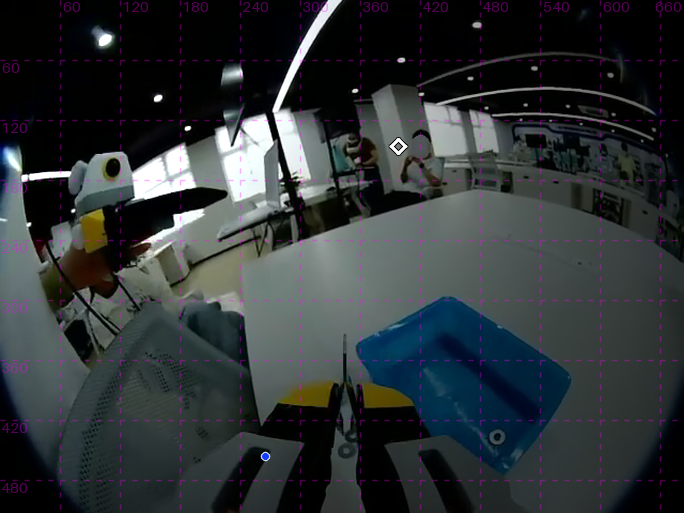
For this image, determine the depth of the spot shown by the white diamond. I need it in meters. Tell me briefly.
3.43 meters, roughly.
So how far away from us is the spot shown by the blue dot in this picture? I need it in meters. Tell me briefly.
About 0.05 meters from the camera.
